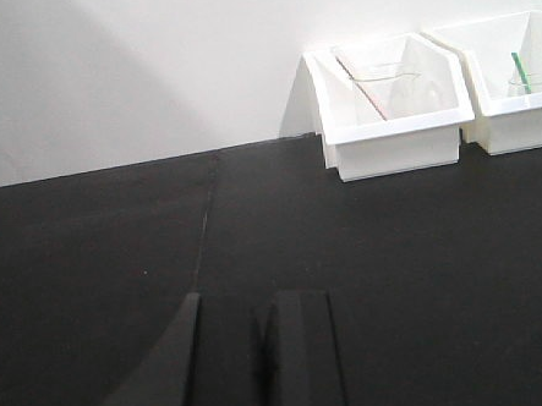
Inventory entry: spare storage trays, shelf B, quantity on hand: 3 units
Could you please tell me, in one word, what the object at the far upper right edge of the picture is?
Bin
What is the Euclidean distance between the point at <390, 28> and the black table near <472, 319>, in centimetres? Tell me briefly.
Looks like 51.0 cm.
How far into the scene is the green rod near <521, 73>, counting from the camera, in centimetres? Tell me briefly.
81.4 cm.
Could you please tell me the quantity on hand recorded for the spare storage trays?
3 units
What's the depth of the black table near <472, 319> in this frame, in centimetres? Tell me briefly.
41.1 cm.
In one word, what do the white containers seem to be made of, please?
Plastic
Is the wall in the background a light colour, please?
Yes, the wall in the background is a light colour.
